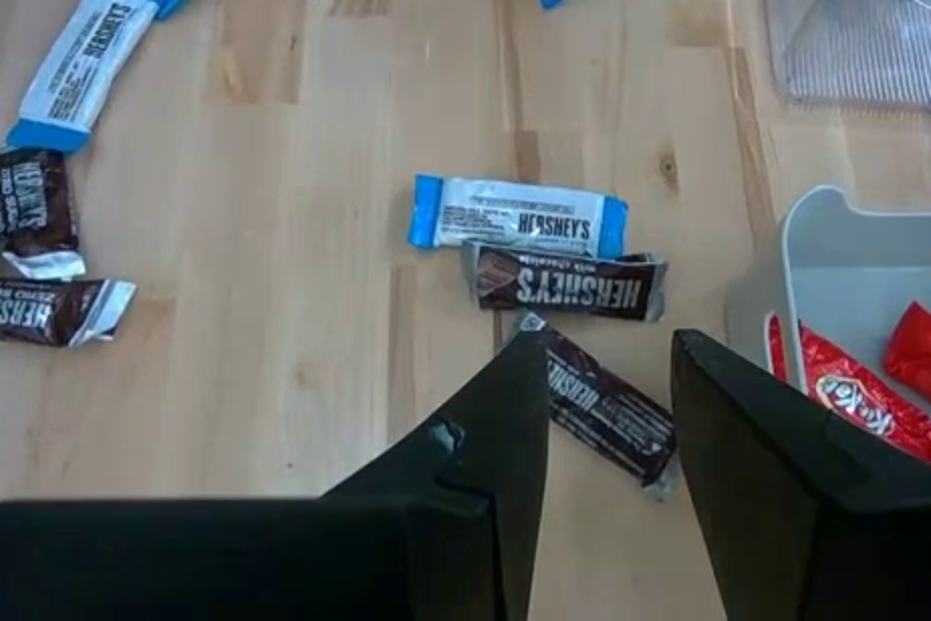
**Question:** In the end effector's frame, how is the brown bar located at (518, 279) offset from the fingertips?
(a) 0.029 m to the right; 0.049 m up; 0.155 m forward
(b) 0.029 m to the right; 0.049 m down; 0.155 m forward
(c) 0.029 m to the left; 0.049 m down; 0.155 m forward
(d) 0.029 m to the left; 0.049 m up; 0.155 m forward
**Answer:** (c)

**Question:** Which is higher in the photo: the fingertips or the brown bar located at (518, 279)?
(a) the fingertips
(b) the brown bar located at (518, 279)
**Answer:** (b)

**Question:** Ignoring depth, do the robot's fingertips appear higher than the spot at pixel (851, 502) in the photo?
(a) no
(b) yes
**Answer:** (b)

